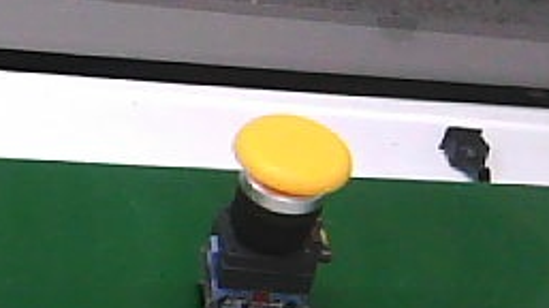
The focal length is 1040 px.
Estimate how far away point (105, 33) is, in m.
0.605
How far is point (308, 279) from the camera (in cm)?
34.7
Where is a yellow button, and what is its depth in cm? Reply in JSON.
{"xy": [289, 155], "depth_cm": 32.3}
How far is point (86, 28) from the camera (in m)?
0.602
